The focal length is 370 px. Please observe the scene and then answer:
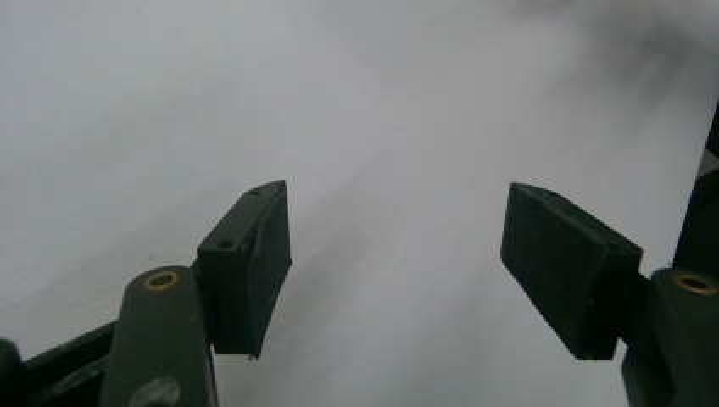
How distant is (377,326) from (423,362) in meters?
0.023

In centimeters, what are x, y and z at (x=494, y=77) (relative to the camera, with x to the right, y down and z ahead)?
(8.5, -8.0, 23.1)

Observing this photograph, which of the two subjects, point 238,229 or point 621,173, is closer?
point 238,229

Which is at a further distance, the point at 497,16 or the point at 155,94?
the point at 497,16

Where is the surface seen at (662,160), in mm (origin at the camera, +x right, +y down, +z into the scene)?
(202, -29, 244)

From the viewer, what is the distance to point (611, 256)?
0.230 ft

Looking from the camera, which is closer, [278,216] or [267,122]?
[278,216]

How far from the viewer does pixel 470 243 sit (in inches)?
6.80

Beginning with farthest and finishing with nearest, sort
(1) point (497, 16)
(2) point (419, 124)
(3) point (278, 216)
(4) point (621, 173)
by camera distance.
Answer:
(1) point (497, 16), (4) point (621, 173), (2) point (419, 124), (3) point (278, 216)

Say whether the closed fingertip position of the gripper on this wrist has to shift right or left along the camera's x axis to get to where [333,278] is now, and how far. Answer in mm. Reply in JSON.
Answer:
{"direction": "left", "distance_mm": 20}

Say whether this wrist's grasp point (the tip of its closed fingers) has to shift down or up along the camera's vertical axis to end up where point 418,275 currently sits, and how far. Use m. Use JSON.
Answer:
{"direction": "down", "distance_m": 0.029}

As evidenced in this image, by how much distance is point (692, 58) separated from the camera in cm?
31.5

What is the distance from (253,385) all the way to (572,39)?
0.312 m

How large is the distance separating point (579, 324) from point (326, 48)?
0.179 metres

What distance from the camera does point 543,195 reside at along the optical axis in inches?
3.75

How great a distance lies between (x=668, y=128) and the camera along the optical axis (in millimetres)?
263

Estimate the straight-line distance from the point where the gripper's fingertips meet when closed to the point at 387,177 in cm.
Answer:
6.6

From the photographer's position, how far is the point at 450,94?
213mm

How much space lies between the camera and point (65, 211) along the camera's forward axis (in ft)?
0.431

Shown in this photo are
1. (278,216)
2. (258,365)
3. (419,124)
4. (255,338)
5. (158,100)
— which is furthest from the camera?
(419,124)

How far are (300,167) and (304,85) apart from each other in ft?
0.158

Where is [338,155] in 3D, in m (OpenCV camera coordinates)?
(-0.010, -0.023, 0.174)

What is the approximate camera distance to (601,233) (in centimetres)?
7.5

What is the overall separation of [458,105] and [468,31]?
0.230 ft

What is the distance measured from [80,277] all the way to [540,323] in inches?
7.21

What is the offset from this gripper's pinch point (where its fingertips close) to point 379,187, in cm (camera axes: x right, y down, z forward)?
(-0.1, -1.0, 6.0)

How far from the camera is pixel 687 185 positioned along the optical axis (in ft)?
0.787
